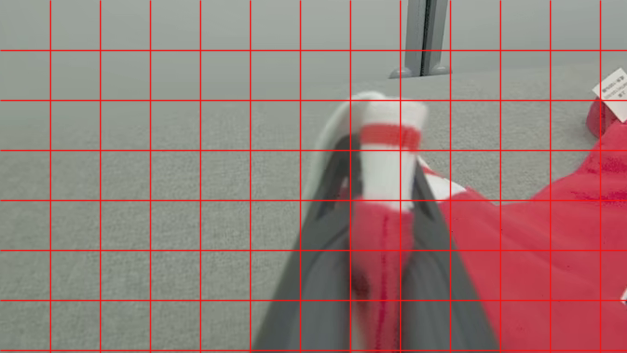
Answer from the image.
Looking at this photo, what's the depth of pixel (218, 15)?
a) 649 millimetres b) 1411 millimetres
a) 649 millimetres
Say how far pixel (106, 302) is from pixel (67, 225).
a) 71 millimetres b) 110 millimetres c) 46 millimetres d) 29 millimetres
a) 71 millimetres
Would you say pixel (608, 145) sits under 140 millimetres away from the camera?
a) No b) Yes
a) No
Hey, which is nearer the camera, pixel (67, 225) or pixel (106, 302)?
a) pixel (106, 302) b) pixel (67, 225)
a) pixel (106, 302)
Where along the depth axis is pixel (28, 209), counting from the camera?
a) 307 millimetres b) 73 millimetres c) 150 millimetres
a) 307 millimetres
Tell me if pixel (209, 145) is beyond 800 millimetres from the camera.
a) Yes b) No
b) No
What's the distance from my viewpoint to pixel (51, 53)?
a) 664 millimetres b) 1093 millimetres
a) 664 millimetres
